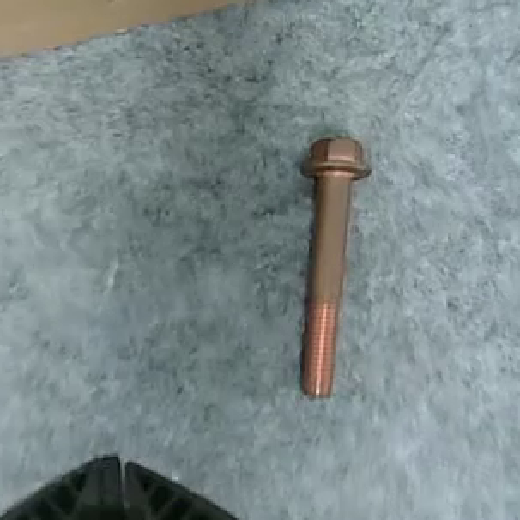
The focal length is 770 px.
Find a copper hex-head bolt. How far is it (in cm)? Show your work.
Location: (337, 158)
Edges: (335, 368), (337, 138)
Apparent size = √((337 - 335)² + (368 - 138)²) = 230 px
Physical size ≈ 6.8 cm
Distance from the camera = focal length × physical size / apparent size = 770 × 6.8 / 230 = 22.8 cm
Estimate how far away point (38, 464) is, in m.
0.223
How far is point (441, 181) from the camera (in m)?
0.242
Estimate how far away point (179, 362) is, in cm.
23.0
